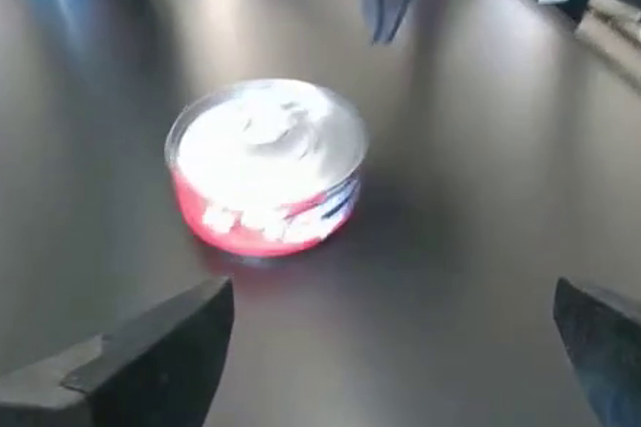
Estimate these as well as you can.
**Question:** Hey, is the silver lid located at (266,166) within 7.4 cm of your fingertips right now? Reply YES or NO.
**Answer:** NO

